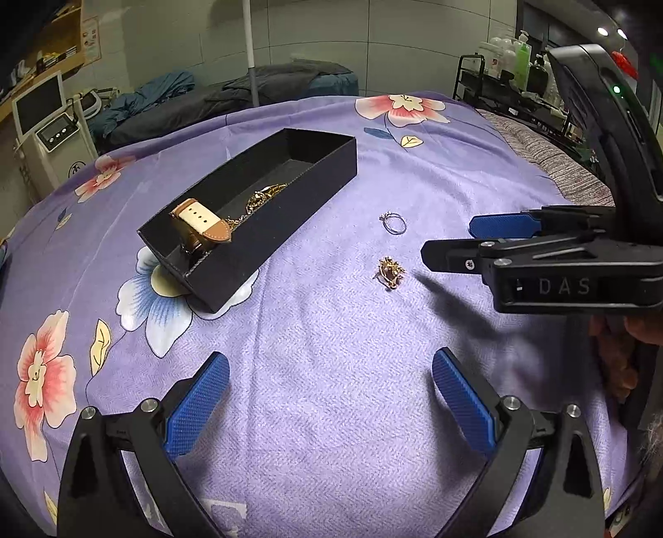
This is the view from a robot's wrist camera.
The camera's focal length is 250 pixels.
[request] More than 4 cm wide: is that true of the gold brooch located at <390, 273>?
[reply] No.
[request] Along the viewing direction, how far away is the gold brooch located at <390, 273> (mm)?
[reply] 163 mm.
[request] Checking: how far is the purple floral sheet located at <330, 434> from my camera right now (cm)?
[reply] 10.7 cm.
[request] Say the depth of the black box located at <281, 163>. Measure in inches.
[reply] 10.8 in.
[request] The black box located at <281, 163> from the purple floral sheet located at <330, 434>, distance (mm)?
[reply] 278 mm.
